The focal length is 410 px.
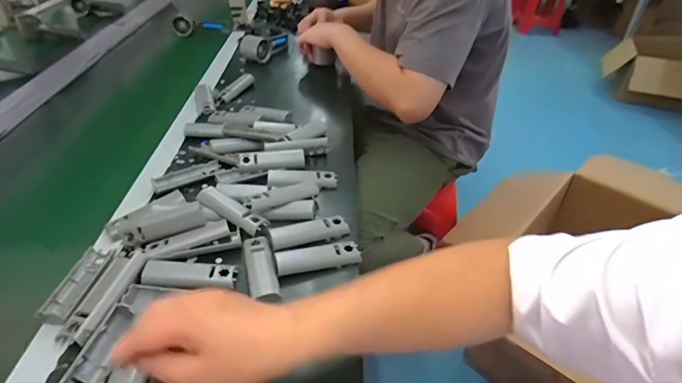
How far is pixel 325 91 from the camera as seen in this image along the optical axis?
43.73 inches

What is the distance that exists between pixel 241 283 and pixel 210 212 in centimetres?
11.9

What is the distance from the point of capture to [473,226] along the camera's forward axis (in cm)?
109.4

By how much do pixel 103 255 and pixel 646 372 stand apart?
1.841ft

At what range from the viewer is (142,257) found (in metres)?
0.50

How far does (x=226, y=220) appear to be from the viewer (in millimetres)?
544

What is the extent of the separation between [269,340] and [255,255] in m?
0.20

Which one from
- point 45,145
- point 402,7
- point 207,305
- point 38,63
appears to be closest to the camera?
point 207,305

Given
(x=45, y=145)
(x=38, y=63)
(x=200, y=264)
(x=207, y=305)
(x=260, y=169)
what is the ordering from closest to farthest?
(x=207, y=305) → (x=200, y=264) → (x=260, y=169) → (x=45, y=145) → (x=38, y=63)

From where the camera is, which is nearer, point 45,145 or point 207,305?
point 207,305

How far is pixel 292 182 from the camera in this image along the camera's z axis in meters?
0.62

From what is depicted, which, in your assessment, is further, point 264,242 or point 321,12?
point 321,12

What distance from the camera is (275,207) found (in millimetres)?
592

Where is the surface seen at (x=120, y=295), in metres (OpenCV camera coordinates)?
(-0.242, 0.115, 0.457)

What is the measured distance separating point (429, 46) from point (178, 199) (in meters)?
0.52

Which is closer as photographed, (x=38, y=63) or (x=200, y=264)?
(x=200, y=264)

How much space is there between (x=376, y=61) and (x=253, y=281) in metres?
0.53

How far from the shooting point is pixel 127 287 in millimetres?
466

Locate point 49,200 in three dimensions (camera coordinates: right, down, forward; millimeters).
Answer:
(-486, 15, 692)

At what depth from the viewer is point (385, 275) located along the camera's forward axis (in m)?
0.38

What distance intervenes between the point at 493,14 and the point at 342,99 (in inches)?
15.96

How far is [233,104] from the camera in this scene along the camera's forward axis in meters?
0.88

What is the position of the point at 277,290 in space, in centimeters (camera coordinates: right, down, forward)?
(-7.2, 11.2, 46.8)
